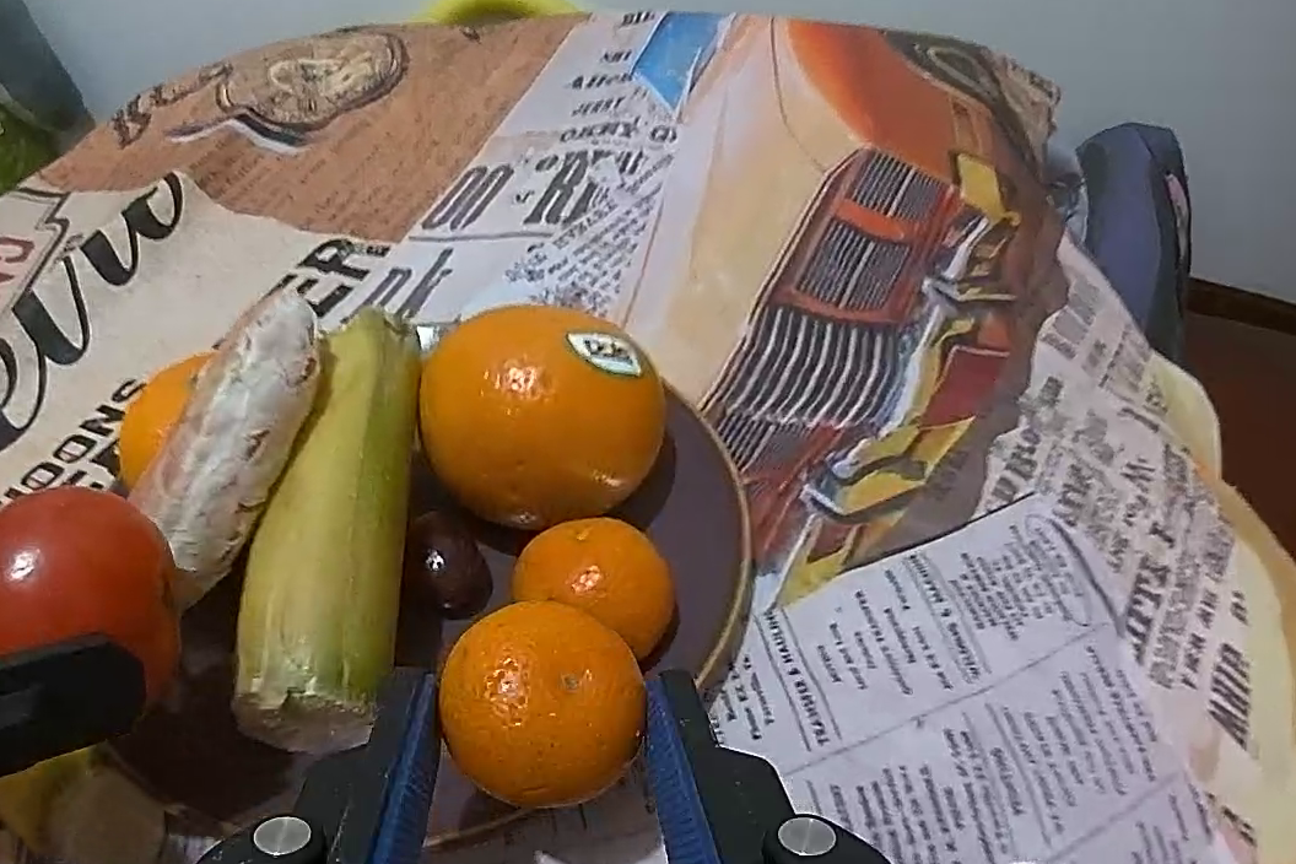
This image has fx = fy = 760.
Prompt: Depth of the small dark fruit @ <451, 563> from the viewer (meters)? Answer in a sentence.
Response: The small dark fruit @ <451, 563> is at a depth of 0.193 meters.

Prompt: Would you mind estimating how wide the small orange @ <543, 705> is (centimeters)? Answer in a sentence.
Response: A gripper closing on the small orange @ <543, 705> needs an opening of about 3.2 centimeters.

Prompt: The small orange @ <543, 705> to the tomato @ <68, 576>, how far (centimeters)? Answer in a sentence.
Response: The straight-line distance between the small orange @ <543, 705> and the tomato @ <68, 576> is 8.5 centimeters.

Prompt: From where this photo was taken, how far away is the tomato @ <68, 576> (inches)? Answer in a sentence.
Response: In camera coordinates, the tomato @ <68, 576> has a depth of 4.5 inches.

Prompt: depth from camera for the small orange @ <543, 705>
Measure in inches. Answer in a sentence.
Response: The small orange @ <543, 705> sits 4.3 inches from the camera.

